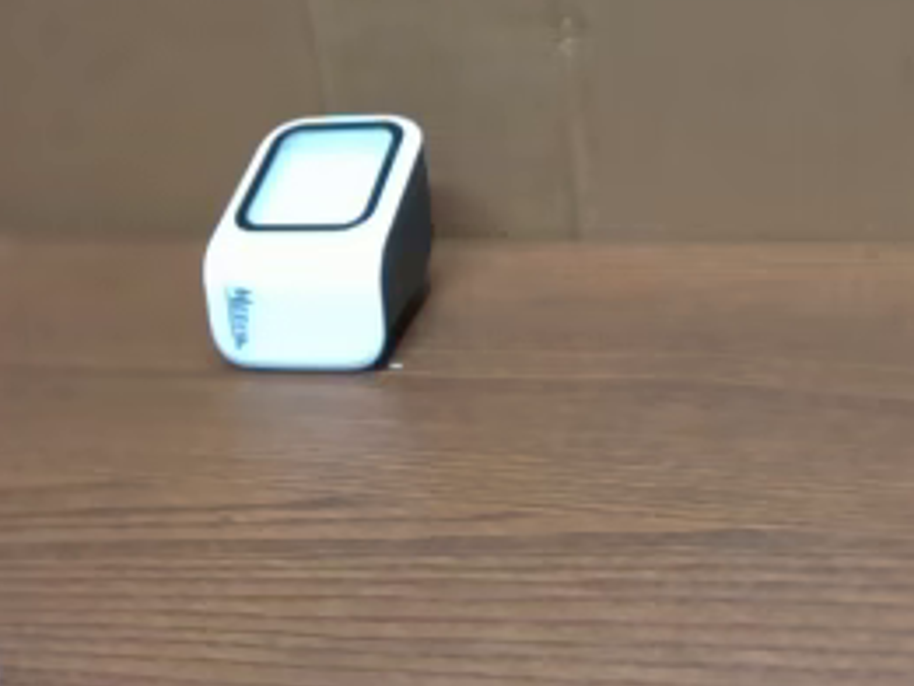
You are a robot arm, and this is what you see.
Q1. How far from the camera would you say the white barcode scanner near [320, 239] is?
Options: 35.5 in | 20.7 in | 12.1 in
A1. 20.7 in

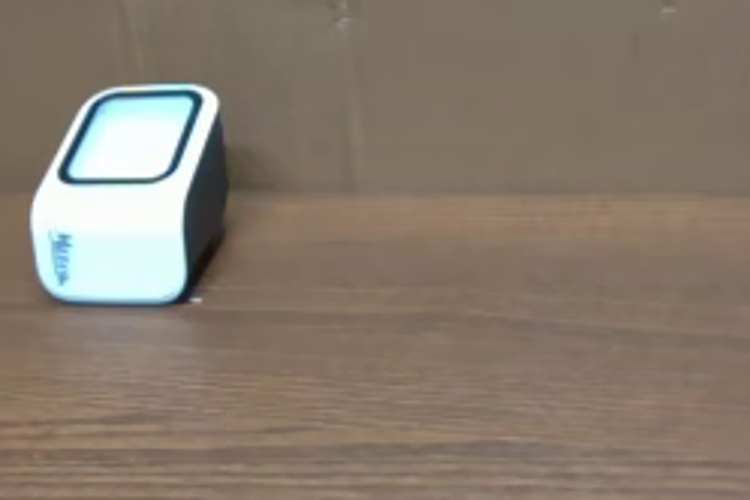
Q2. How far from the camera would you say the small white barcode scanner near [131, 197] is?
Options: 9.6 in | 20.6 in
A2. 20.6 in

